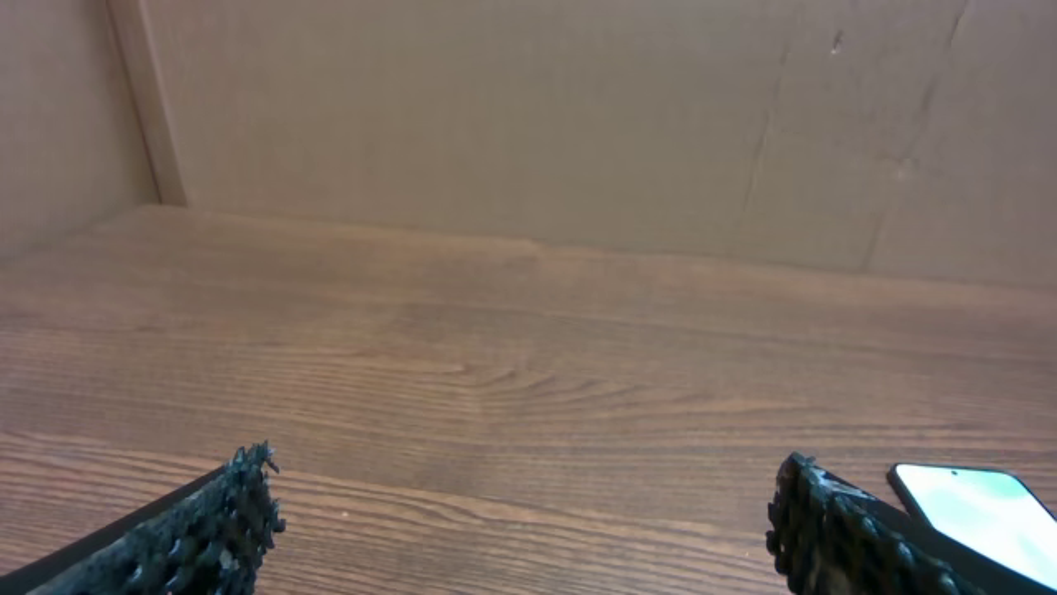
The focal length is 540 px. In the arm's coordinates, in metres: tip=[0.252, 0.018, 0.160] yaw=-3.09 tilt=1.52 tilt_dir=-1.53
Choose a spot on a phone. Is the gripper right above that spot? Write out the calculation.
Phone: at (975, 503)
Going straight down, the gripper lands: below the image
Offset right in the image ≈ 0.268 m
Offset up in the image ≈ 0.142 m
Image right, in the arm's axes = (cos(yaw), sin(yaw)) = (cos(-3.09), sin(-3.09)) = (-0.999, -0.052)
Image up, in the arm's axes = (-sin(yaw), cos(yaw)) = (0.052, -0.999)
Move = offset right × image right + offset up × image up = 0.268 × (-0.999, -0.052) + 0.142 × (0.052, -0.999) = (-0.260, -0.156) m
New position = tip + move = (0.252, 0.018) + (-0.260, -0.156) = (-0.008, -0.138) m
Length of the move = √((-0.260)² + (-0.156)²) = 0.303 m
Lined up (within 0.02 m)? 0.303 ≥ 0.02, so no
